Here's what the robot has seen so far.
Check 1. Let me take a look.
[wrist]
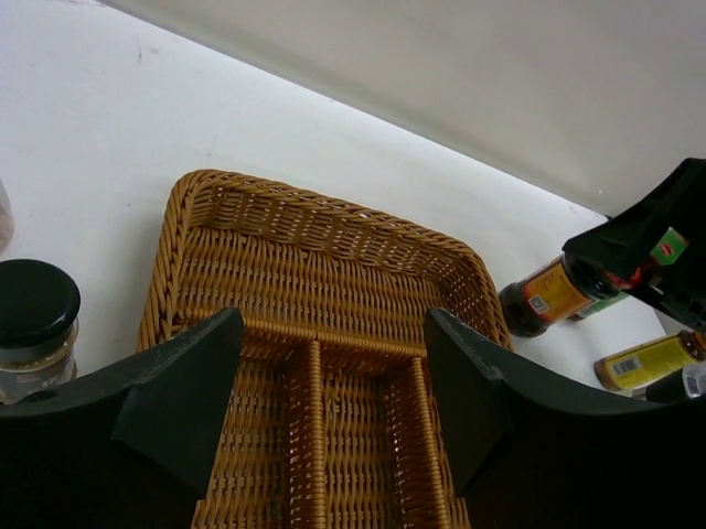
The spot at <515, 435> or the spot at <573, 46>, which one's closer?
The spot at <515, 435>

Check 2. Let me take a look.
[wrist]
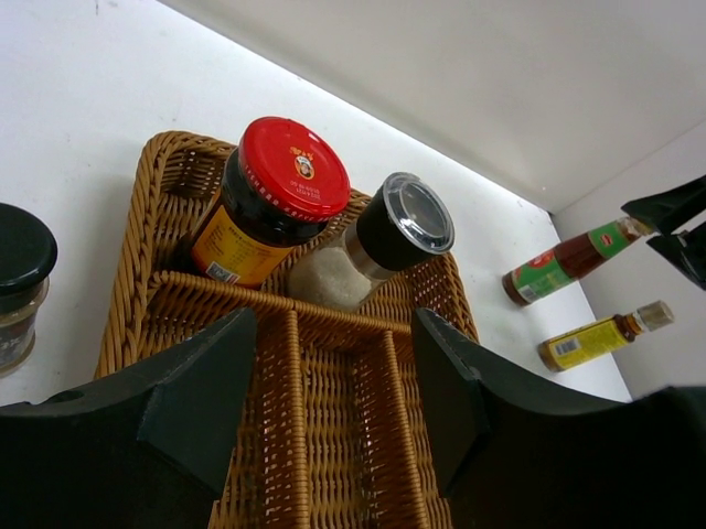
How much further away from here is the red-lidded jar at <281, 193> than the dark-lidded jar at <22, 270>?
5.0 cm

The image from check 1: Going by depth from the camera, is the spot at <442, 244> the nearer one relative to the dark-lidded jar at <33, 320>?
No

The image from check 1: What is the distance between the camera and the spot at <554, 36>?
54.0 cm

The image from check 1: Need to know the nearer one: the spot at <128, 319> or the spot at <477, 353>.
The spot at <477, 353>

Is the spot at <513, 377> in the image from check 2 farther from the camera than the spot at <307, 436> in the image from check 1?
No

